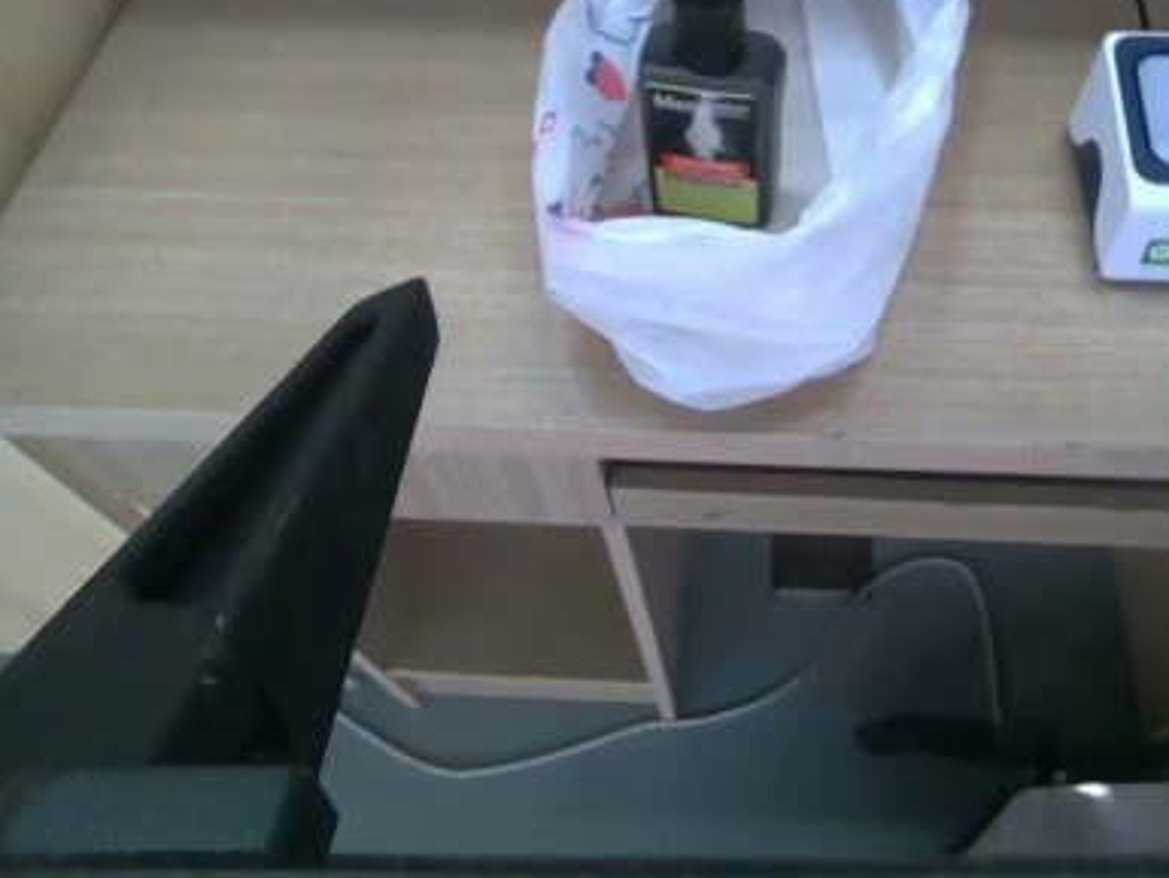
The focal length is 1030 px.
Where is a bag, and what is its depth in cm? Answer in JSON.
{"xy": [736, 311], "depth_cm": 40.3}
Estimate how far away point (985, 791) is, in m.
1.013
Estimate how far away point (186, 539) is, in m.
0.088
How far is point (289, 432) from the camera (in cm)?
10.1
